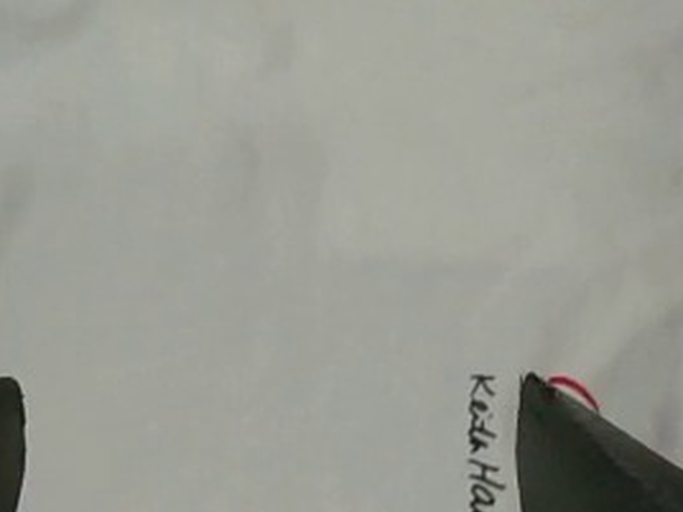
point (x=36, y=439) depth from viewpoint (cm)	42
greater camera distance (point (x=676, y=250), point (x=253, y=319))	point (x=253, y=319)
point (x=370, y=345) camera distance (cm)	37
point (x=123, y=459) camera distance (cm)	40
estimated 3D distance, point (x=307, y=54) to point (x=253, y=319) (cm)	11
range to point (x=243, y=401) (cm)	39
